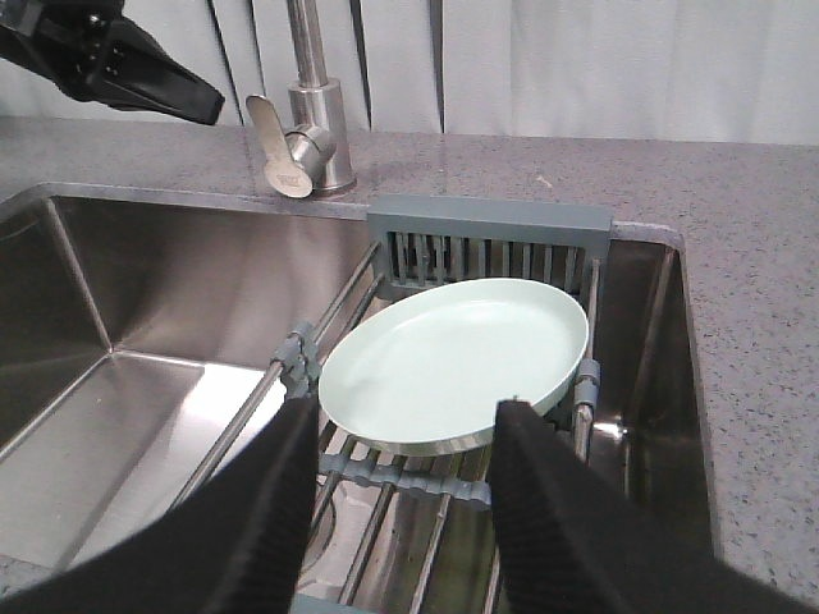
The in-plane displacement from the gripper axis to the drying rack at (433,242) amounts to 2.6 cm right and 8.8 cm down.
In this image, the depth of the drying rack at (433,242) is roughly 53.3 cm.
